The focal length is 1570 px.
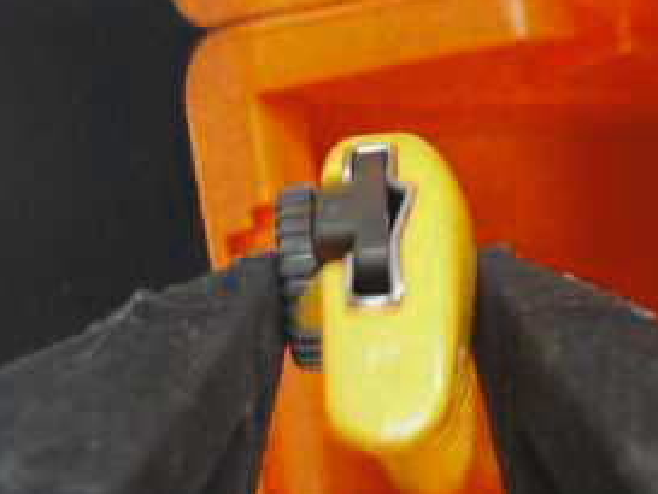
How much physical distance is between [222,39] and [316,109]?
0.062 feet

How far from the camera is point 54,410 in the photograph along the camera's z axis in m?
0.097

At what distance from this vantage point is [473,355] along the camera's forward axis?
0.147m

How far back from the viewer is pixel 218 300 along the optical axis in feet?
0.414

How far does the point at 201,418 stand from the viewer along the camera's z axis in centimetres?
10.3

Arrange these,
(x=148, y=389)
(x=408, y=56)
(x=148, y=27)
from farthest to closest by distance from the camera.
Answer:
(x=148, y=27), (x=408, y=56), (x=148, y=389)

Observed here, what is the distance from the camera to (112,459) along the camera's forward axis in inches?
3.49

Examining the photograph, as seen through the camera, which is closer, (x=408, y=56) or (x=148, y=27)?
(x=408, y=56)

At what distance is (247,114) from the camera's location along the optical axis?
0.223 metres

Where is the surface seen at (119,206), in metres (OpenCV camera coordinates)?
(-0.054, -0.010, 0.401)

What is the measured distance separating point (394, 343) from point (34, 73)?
268 mm

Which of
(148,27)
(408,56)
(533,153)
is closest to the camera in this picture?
(408,56)

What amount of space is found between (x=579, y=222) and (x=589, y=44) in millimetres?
102

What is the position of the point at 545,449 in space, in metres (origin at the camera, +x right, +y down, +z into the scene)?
(0.016, 0.015, 0.118)

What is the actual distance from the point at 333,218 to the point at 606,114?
0.596 feet

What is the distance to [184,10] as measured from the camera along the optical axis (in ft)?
0.745

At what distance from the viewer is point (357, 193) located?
14.1cm

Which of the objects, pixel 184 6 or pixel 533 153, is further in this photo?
pixel 533 153

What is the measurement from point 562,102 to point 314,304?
0.484ft

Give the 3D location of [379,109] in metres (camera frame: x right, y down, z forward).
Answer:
(0.008, -0.022, 0.250)

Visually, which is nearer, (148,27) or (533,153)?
(533,153)

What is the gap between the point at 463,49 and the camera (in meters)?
0.216

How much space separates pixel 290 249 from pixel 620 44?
0.363 feet
